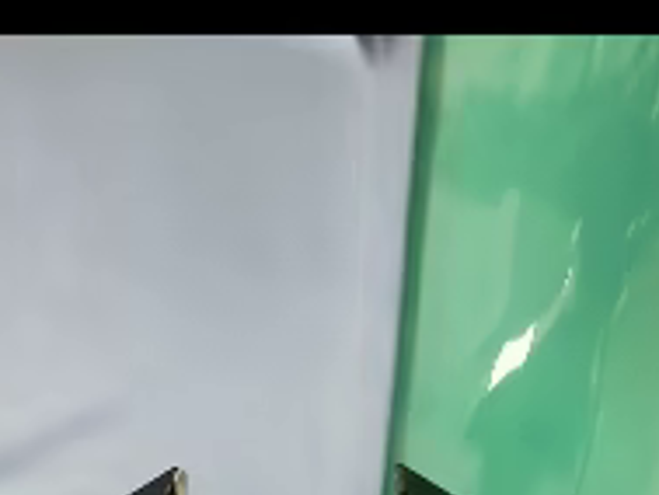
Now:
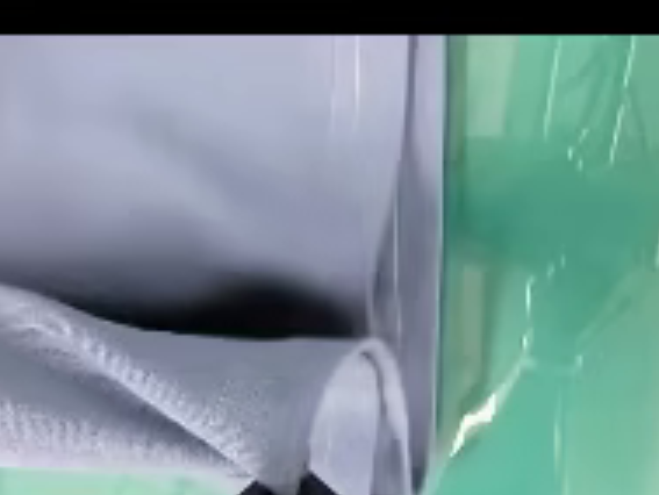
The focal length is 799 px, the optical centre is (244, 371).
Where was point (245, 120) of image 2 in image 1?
out of view
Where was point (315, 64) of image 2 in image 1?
out of view
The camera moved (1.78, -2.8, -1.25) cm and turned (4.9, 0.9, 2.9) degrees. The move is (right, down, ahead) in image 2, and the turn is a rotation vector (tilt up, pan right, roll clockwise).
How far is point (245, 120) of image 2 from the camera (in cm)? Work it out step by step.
Match in image 1: out of view, so can't triangulate
Depth ≈ 21.3 cm
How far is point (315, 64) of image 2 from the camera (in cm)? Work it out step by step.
Match in image 1: out of view, so can't triangulate
Depth ≈ 20.3 cm
